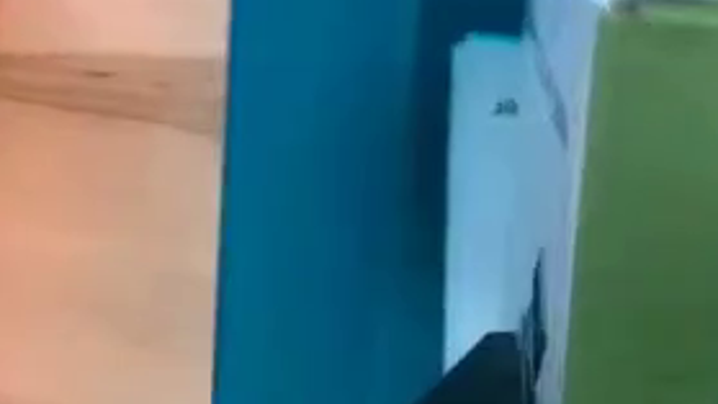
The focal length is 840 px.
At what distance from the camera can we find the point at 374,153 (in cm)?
19.0

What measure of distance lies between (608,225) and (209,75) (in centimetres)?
15.5

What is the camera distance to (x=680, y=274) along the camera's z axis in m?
0.061

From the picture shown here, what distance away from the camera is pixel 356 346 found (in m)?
0.197

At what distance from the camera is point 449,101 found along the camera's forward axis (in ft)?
0.600

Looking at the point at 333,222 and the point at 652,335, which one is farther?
the point at 333,222

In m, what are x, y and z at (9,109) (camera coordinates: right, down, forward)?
(-0.083, -0.022, 0.224)

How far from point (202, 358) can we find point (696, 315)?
17.0 cm

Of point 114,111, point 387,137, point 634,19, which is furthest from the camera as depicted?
point 114,111

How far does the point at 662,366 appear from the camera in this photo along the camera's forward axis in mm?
64

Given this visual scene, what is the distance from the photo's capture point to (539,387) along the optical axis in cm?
8.2

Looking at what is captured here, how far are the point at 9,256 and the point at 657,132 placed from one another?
0.672 ft

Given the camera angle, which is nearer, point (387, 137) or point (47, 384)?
point (387, 137)

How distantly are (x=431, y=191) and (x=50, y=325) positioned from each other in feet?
0.356

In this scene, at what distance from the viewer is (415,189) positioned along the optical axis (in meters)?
0.189

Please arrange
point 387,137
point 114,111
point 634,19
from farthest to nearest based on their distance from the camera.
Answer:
point 114,111, point 387,137, point 634,19

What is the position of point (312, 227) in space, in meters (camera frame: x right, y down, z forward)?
(-0.009, 0.006, 0.193)

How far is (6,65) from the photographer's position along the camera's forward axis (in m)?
0.223

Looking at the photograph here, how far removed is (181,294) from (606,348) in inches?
6.46

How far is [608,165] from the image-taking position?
59 millimetres

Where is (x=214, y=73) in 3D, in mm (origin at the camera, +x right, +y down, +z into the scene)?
(-32, -29, 204)

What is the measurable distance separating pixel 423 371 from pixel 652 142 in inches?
5.61

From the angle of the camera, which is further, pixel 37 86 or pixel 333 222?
pixel 37 86
